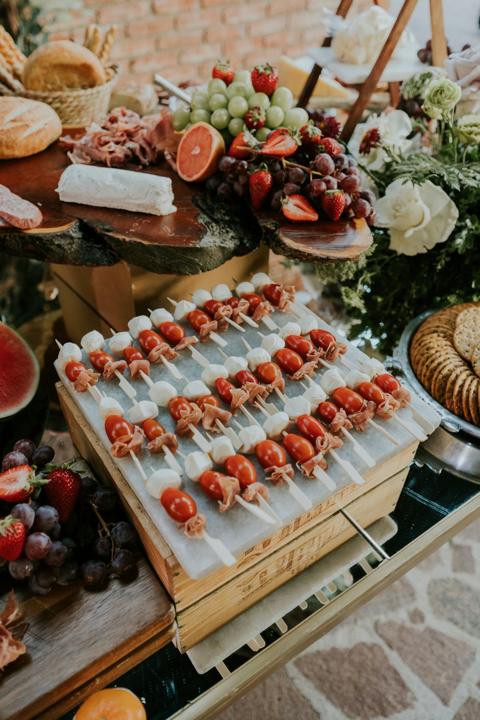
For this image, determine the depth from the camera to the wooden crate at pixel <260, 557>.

71.9 centimeters

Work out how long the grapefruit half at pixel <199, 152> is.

8.6 centimeters

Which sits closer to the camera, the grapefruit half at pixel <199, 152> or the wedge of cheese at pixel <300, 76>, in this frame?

the grapefruit half

